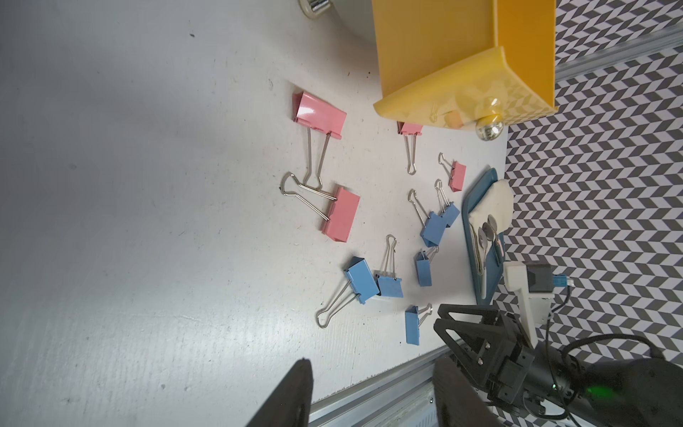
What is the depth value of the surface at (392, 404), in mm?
361 mm.
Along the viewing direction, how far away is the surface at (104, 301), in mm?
144 mm.
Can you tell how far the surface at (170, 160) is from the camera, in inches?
6.5 in.
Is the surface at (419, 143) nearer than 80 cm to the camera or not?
Yes.
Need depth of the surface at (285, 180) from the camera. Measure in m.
0.223 m.
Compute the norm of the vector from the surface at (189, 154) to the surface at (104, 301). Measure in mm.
100 mm.
